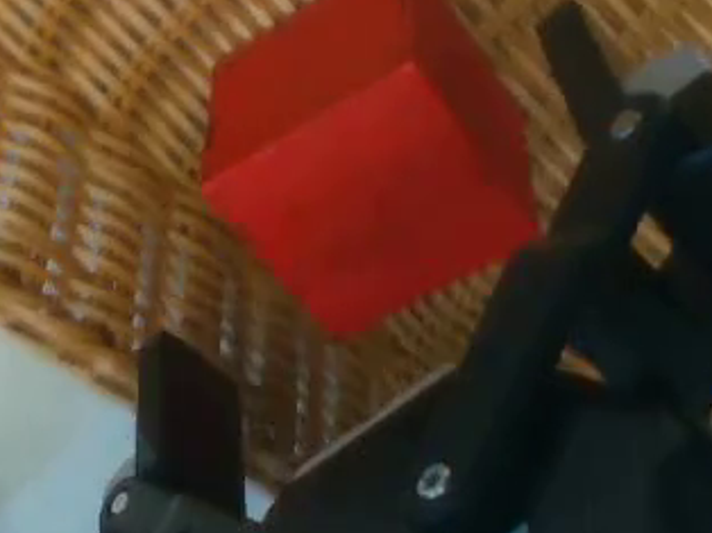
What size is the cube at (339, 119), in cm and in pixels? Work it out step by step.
True size ≈ 6.7 cm
Opposite edges: (279, 25), (446, 284)
Size in the image = sqrt((446 - 279)^2 + (284 - 25)^2) = 308 px
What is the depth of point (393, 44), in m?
0.26
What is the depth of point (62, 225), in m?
0.31
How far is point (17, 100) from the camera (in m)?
0.31
